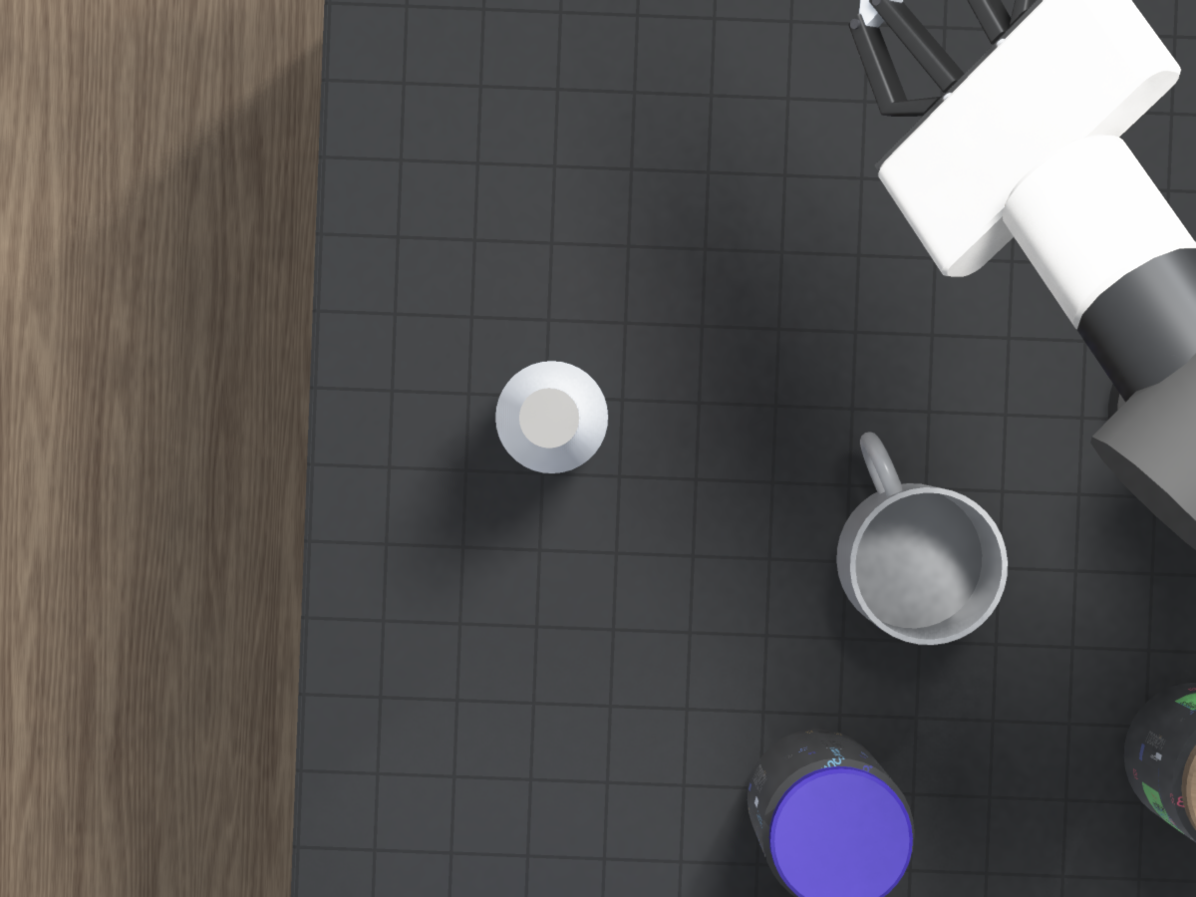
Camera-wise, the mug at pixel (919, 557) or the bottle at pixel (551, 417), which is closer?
The bottle.
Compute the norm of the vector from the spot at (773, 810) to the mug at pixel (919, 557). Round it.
About 0.2 m.
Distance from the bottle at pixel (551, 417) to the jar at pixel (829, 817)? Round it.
About 0.3 m.
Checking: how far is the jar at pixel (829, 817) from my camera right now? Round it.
About 1.4 m.
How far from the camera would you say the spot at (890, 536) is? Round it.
About 1.5 m.
